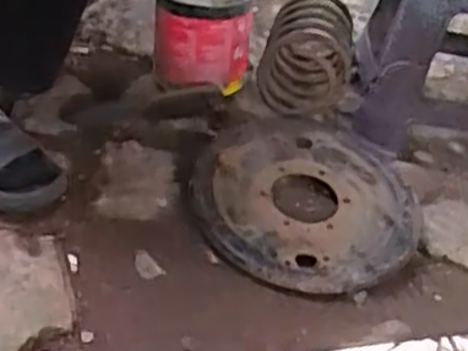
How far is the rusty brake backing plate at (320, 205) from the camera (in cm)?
111.0
